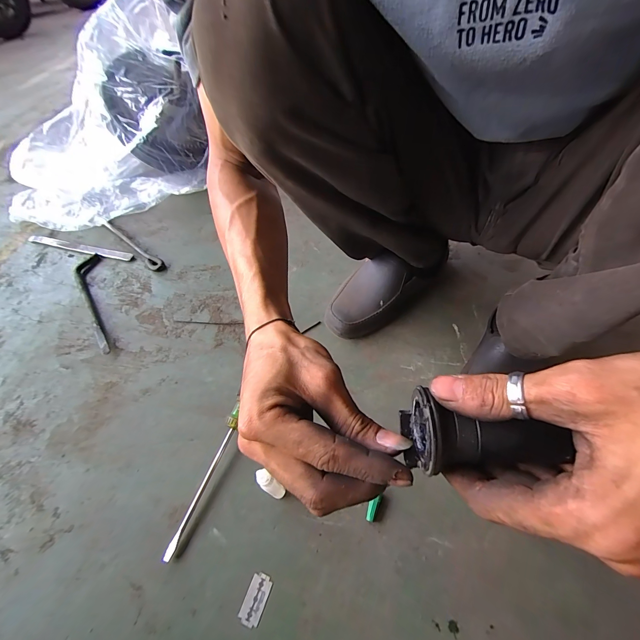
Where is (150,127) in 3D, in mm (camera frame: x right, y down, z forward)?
(-366, -417, 667)

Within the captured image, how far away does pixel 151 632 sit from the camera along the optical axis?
0.313m

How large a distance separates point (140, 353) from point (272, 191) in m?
0.351

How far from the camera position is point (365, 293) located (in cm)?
49.4

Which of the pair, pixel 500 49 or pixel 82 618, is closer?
pixel 500 49

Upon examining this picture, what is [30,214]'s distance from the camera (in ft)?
2.398

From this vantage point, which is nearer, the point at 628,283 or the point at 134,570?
the point at 628,283

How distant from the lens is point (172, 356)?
0.504 meters

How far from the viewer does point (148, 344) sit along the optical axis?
0.521 metres

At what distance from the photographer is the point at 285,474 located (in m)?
0.173

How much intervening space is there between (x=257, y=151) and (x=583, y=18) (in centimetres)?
19.0

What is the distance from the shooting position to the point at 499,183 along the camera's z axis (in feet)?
1.110

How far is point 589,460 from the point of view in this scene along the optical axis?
118mm

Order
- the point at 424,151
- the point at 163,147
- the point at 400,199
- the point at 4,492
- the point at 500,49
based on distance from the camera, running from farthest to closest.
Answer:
the point at 163,147
the point at 4,492
the point at 400,199
the point at 424,151
the point at 500,49

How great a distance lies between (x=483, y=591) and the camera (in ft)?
1.029

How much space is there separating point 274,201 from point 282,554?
0.401 m

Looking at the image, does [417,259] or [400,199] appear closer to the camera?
[400,199]

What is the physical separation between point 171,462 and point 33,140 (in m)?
0.839

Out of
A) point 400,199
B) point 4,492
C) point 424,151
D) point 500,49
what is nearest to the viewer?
point 500,49

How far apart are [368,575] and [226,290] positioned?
1.547 ft

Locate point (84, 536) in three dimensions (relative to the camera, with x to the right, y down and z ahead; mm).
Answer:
(-280, 258, 367)

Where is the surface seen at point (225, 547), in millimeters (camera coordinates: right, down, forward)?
(-107, 258, 350)

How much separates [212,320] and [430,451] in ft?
1.532
